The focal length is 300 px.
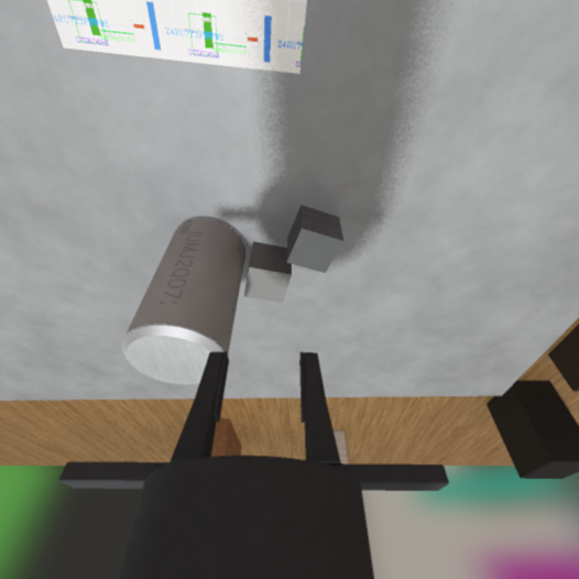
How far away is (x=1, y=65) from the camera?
0.606 feet

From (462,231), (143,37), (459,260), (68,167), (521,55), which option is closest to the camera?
(143,37)

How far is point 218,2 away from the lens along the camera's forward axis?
145 millimetres

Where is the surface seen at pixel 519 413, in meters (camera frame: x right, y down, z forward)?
(1.676, 0.903, 2.220)

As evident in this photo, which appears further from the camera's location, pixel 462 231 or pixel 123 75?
pixel 462 231

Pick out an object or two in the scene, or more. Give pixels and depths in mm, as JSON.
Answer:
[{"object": "cube", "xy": [314, 239], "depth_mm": 231}, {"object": "block", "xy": [268, 273], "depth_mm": 254}, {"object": "can", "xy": [188, 304], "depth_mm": 187}]

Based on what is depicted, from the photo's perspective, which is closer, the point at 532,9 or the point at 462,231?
the point at 532,9

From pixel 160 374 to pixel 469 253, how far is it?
282 millimetres

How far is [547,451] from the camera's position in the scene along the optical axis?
1.971 m

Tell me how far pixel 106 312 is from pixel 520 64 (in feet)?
1.364

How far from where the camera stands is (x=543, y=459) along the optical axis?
2.003 m

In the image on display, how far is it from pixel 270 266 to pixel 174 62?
0.148m

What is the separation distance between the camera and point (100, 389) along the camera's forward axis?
48.0 centimetres

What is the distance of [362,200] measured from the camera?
9.69 inches

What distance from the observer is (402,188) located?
0.783ft

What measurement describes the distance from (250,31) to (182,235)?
0.139m

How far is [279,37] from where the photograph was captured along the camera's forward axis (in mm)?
154

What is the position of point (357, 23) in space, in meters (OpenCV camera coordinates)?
(0.037, -0.148, 0.171)
